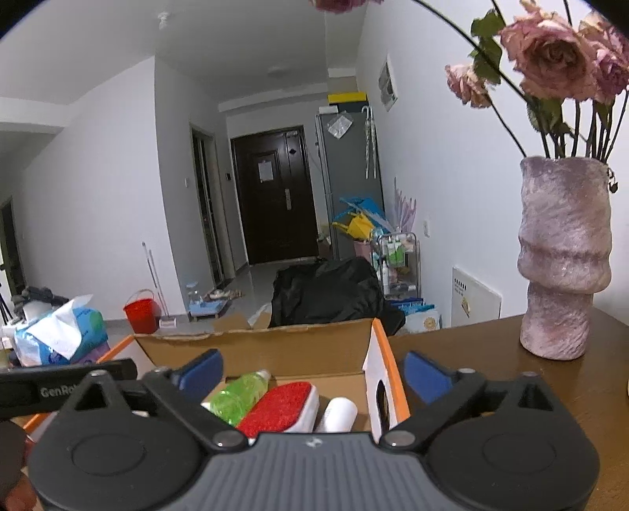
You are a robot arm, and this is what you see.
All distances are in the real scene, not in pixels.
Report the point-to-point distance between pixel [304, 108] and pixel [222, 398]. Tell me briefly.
178.7 inches or so.
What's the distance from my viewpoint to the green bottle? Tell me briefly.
8.8 inches, roughly.
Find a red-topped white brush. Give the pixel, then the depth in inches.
[283, 405], 8.6 inches
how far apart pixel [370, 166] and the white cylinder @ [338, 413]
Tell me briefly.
roughly 105.2 inches
